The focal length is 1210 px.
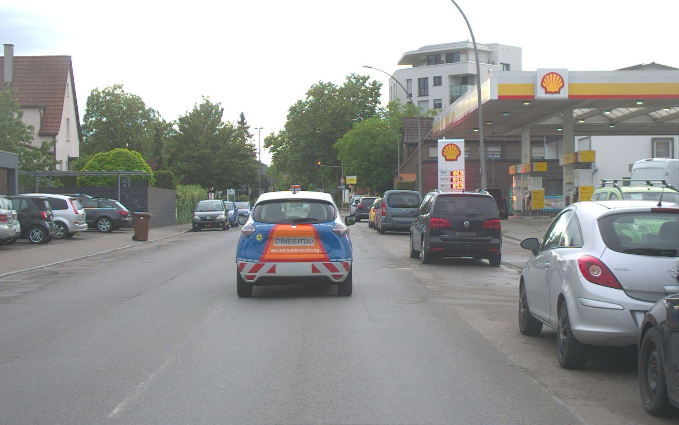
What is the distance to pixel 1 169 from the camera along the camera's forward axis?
162ft

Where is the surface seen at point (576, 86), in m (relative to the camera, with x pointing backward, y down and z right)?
(-46.15, -4.59, 9.10)

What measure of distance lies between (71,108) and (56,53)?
16.1ft

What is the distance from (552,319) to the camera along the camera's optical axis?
38.8ft

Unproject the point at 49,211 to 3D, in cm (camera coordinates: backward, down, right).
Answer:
(-3887, 12, -922)

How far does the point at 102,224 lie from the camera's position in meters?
50.7

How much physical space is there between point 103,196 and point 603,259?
42.5m

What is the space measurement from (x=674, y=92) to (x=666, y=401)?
40110mm

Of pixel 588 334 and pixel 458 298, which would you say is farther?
pixel 458 298

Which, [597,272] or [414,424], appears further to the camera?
[597,272]

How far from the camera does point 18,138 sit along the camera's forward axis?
5931 centimetres

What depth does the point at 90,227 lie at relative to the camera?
4275cm

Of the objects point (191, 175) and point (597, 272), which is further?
point (191, 175)

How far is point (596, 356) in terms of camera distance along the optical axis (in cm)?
1008

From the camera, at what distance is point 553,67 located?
4619 centimetres

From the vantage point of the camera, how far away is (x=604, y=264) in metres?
10.0

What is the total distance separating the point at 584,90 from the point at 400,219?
8.63 metres

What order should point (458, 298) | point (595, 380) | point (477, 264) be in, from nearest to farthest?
point (595, 380)
point (458, 298)
point (477, 264)

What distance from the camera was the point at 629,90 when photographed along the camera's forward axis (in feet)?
152

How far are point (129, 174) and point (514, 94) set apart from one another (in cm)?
2419

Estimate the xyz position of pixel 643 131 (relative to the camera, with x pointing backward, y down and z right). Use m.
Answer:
(-69.69, -4.37, 17.61)

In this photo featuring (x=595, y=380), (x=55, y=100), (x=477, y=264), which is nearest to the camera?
(x=595, y=380)

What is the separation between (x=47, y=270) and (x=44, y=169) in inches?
1419
